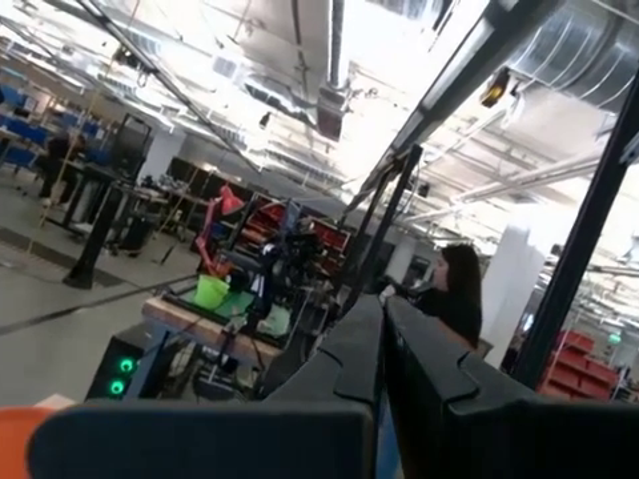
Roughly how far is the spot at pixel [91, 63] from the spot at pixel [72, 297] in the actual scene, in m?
Best guess: 3.184 metres.

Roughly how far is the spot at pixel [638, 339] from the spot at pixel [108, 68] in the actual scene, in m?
Best guess: 7.272 metres.

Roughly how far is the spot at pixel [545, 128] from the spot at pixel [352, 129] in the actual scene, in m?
Best guess: 2.391 metres.

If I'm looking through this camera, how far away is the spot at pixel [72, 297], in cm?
About 374.5 centimetres.

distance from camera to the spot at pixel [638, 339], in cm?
Close to 504.9 centimetres.

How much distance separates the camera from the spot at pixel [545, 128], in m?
Approximately 3.787 metres.

